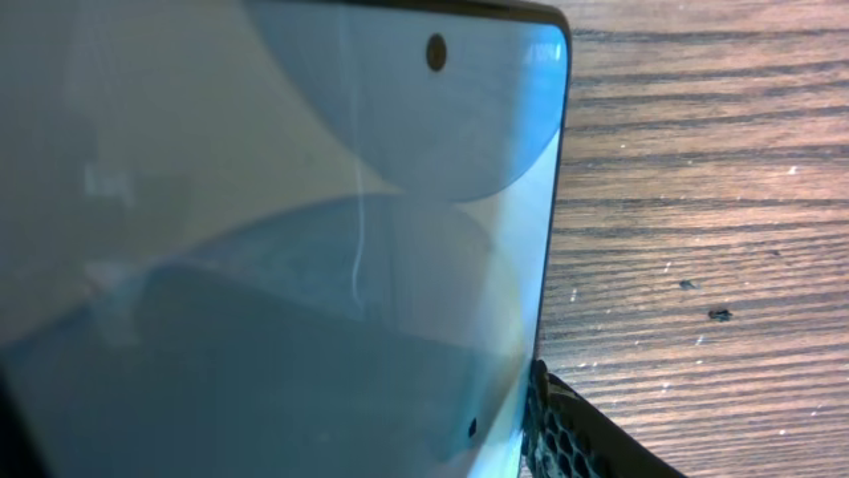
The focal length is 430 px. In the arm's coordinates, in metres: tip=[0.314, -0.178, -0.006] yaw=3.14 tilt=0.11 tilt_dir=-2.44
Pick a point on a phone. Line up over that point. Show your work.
Phone: pixel (279, 193)
Where the gripper would land: (421, 392)
Error right in the image: about -0.025 m
Error up in the image: about 0.047 m
Image right, in the arm's axes = (cos(yaw), sin(yaw)) = (cos(3.14), sin(3.14)) = (-1.000, 0.002)
Image up, in the arm's axes = (-sin(yaw), cos(yaw)) = (-0.002, -1.000)
Move = error right * image right + error up * image up = -0.025 * (-1.000, 0.002) + 0.047 * (-0.002, -1.000) = (0.025, -0.047) m
New position = tip + move = (0.314, -0.178) + (0.025, -0.047) = (0.339, -0.225) m
Distance to move = sqrt(0.025^2 + (-0.047)^2) = 0.053 m
Lined up before the move (within 0.02 m)? 0.053 >= 0.02, so no
